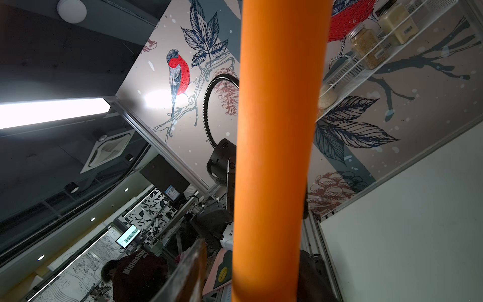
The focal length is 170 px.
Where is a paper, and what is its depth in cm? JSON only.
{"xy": [274, 157], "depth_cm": 5.5}
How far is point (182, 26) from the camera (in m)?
0.622
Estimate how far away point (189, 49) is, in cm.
64.1
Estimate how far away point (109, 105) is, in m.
0.659
